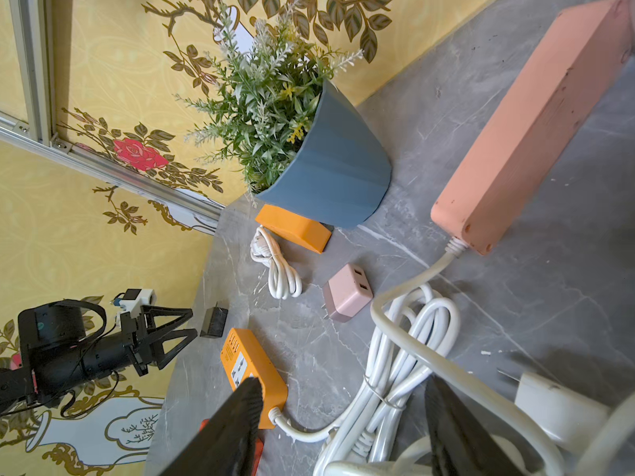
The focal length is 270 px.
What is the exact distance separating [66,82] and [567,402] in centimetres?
78.3

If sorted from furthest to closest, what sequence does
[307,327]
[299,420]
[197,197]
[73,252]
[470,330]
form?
[197,197] > [73,252] > [307,327] > [299,420] > [470,330]

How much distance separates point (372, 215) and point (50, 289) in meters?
0.72

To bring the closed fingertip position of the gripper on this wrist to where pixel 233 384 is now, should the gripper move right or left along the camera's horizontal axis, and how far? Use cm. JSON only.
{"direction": "left", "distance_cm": 11.7}

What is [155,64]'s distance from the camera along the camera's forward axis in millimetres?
456

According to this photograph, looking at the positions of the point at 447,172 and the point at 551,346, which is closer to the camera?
the point at 551,346

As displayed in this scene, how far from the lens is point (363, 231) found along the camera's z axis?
31.7 cm

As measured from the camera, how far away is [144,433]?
656 mm

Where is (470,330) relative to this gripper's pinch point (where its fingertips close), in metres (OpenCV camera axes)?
(0.107, 0.013, 0.096)

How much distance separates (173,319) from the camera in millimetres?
489

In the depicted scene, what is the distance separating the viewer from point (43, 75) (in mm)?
485

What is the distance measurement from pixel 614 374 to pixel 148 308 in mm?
539

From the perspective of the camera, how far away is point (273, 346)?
0.38 metres

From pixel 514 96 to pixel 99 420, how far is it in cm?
88.7

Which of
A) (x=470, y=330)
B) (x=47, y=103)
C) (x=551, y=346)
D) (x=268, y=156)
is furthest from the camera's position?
(x=47, y=103)

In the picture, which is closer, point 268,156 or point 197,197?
point 268,156

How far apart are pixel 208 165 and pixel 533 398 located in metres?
0.70

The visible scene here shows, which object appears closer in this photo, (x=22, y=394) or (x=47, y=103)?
(x=22, y=394)

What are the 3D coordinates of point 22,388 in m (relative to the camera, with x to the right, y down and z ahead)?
(-0.365, 0.174, 0.359)

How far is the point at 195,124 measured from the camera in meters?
0.56

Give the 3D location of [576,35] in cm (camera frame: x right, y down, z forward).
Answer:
(16.4, -12.1, 15.8)

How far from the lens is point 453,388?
181 millimetres

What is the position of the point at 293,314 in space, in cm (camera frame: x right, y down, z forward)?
(-3.1, 9.8, 36.9)

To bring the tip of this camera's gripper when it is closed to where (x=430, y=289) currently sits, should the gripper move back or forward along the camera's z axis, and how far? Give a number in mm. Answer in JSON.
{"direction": "forward", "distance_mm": 112}

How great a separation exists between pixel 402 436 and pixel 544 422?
10.5 centimetres

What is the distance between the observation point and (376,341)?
209mm

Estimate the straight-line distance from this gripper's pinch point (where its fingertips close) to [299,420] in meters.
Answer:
0.24
